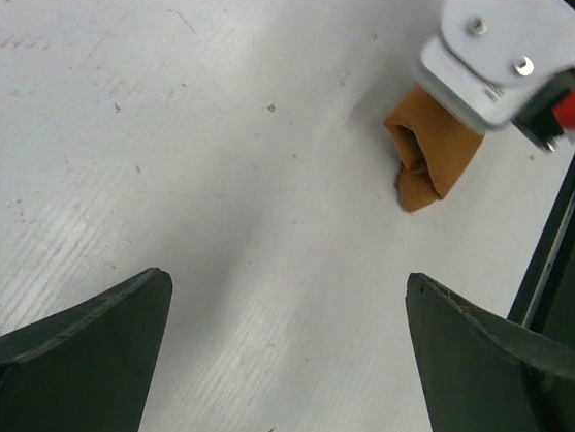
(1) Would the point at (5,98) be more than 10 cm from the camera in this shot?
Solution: Yes.
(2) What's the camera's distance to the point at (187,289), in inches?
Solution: About 9.5 in.
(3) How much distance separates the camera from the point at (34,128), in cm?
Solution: Roughly 22.5 cm.
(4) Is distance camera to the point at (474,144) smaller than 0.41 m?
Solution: Yes.
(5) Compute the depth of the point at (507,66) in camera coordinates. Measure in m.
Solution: About 0.145 m.
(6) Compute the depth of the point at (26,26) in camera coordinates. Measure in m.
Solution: 0.229 m.
